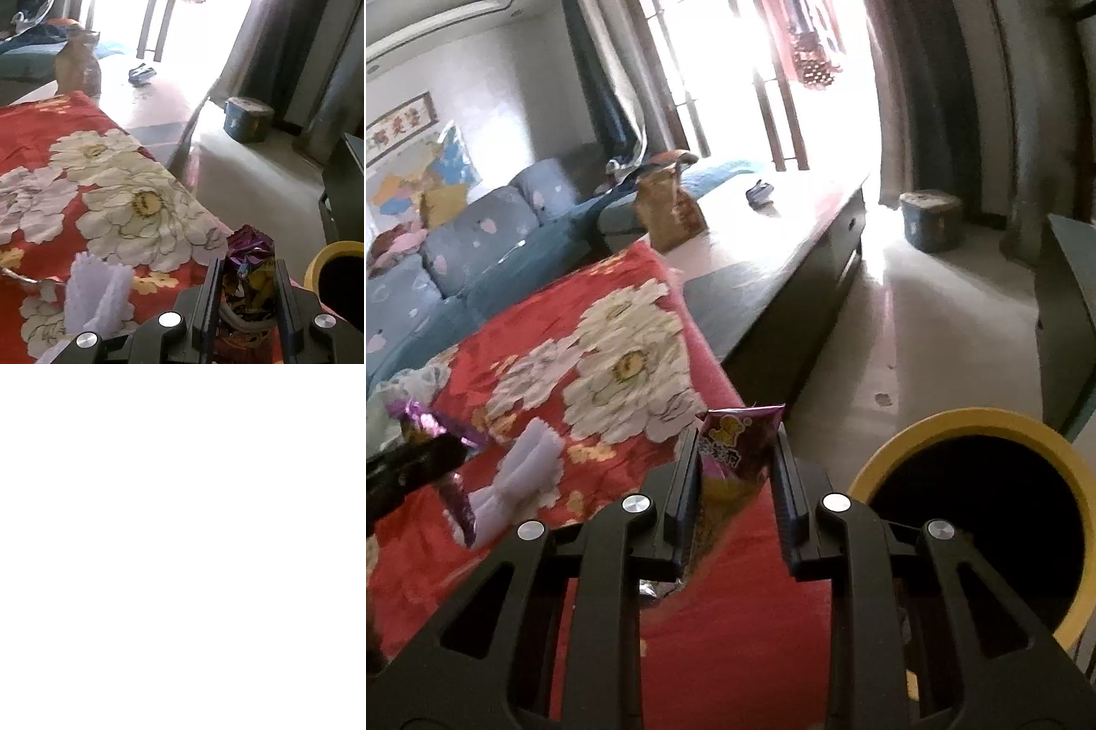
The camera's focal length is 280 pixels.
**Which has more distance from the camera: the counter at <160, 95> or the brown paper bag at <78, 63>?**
The counter sits farther back.

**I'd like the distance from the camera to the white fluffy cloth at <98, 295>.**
I'd estimate 204 millimetres.

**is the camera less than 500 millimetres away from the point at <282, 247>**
no

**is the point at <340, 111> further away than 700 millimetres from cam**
yes

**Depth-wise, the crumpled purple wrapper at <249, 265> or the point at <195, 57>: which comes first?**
The crumpled purple wrapper at <249, 265> is closer.

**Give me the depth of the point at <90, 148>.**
About 417 millimetres.

